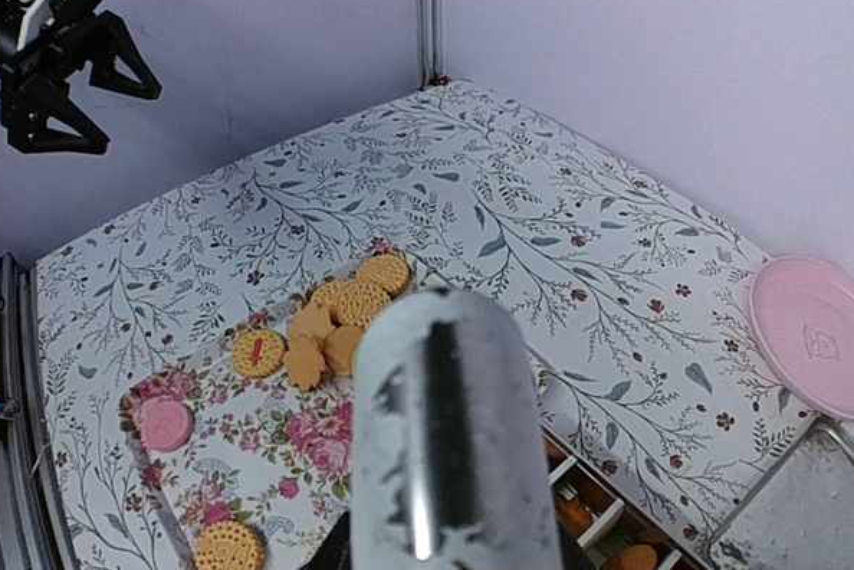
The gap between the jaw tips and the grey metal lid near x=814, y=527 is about 34.9 cm.
